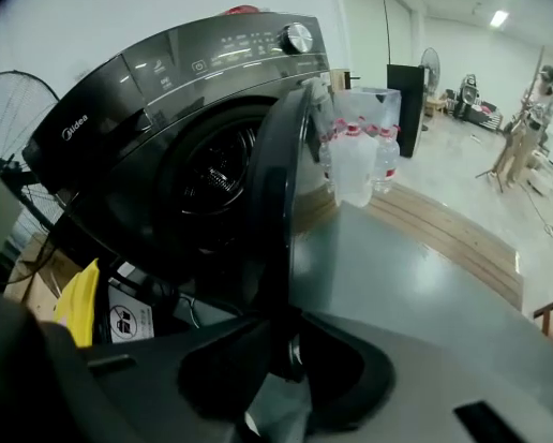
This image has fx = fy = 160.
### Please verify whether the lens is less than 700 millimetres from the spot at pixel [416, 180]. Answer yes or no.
No.

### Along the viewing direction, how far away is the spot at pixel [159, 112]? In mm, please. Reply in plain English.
Depth: 181 millimetres.

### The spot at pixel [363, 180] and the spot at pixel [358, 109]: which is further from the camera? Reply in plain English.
The farther one is the spot at pixel [358, 109].

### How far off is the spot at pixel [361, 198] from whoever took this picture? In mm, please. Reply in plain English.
Approximately 976 millimetres.

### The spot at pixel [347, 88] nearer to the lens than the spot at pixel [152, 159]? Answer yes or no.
No.

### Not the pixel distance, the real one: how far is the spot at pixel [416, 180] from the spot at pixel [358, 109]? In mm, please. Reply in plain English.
~869 millimetres

